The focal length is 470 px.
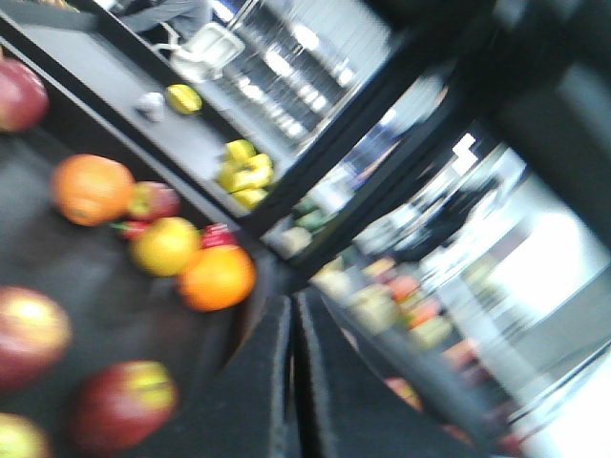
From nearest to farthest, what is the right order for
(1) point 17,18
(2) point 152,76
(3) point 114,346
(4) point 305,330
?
(4) point 305,330
(3) point 114,346
(1) point 17,18
(2) point 152,76

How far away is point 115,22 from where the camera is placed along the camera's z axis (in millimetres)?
1442

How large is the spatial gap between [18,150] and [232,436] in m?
0.732

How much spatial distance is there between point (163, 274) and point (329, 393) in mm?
620

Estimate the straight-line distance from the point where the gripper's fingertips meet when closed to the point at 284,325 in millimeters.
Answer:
24

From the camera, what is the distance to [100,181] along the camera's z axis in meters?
0.610

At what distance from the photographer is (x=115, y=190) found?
2.042 ft

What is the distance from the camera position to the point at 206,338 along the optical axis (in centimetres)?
64.9

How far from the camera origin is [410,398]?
82.3 cm

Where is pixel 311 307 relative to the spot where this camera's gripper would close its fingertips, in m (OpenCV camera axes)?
(0.004, -0.008, -0.014)

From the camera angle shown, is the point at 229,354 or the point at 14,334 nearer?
the point at 14,334

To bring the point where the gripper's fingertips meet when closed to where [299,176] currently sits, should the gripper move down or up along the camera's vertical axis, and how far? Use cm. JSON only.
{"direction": "up", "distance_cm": 8.9}

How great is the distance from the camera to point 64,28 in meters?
1.282

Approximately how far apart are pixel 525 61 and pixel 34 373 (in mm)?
643

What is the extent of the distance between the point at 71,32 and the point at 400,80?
3.234ft

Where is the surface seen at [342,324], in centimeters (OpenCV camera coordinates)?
(9.0, 21.5, 87.6)

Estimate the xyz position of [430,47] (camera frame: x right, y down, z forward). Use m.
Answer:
(0.210, -0.250, 0.732)

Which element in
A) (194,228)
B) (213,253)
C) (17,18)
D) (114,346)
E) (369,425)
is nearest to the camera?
(369,425)

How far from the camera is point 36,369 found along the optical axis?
35.7 cm

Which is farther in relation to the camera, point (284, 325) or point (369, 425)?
point (284, 325)

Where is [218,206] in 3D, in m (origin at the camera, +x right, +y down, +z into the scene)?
(-0.147, -0.005, 0.919)

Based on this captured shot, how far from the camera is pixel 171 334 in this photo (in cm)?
60.1

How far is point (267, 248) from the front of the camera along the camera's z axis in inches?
37.10

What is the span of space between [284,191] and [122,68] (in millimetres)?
824

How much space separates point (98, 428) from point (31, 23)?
1067mm

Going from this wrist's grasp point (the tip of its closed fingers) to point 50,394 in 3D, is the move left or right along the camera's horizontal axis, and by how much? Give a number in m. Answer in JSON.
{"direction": "left", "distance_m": 0.210}

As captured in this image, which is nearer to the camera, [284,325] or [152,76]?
[284,325]
